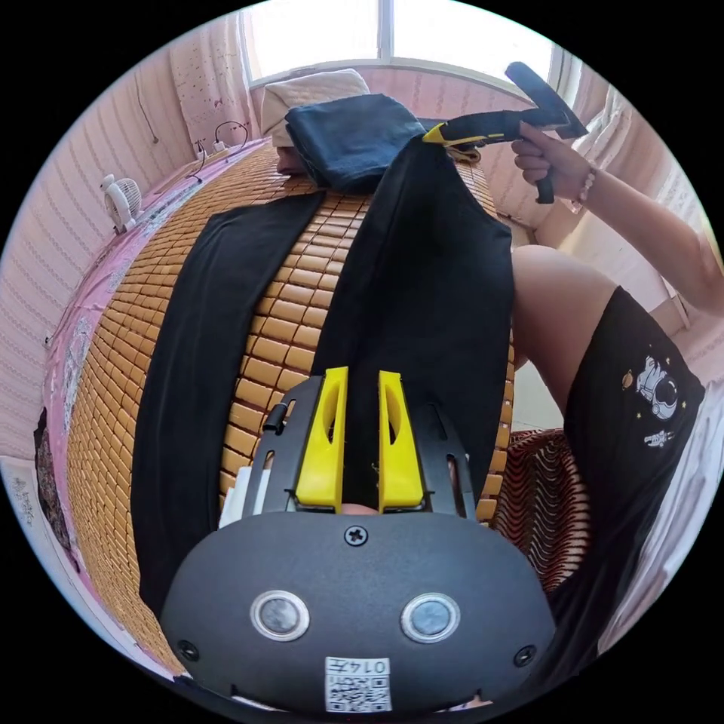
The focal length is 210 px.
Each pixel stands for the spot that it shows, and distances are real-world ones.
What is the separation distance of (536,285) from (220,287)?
503 millimetres

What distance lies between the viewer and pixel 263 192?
15.34 inches

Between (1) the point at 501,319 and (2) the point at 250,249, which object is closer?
(1) the point at 501,319

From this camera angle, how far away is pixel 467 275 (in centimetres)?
26.1

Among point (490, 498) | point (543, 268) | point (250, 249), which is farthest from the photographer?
point (250, 249)

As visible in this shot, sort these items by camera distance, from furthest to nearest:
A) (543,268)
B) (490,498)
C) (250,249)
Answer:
(250,249)
(543,268)
(490,498)

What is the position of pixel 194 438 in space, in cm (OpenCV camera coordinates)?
(-21.9, 8.9, 21.2)

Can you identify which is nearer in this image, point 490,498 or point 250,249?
point 490,498

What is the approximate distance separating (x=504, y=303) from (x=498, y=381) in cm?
12.1

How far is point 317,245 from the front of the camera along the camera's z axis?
0.300 m

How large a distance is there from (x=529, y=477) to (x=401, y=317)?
1.257 feet

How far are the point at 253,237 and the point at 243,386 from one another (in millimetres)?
283

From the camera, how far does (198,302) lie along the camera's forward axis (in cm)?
27.7

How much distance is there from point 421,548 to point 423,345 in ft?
0.693

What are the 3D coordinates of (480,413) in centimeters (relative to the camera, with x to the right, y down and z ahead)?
(12.7, 4.8, 20.9)

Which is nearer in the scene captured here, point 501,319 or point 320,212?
point 501,319

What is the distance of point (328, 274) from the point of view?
0.280 metres

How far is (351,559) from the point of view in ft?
0.132

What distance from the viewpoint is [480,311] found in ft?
0.813

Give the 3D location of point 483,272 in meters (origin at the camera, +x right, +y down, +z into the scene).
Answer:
(0.174, -0.142, 0.264)

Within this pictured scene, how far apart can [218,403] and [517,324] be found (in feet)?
1.512

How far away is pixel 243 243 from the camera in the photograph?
313 millimetres

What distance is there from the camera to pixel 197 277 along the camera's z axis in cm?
29.5
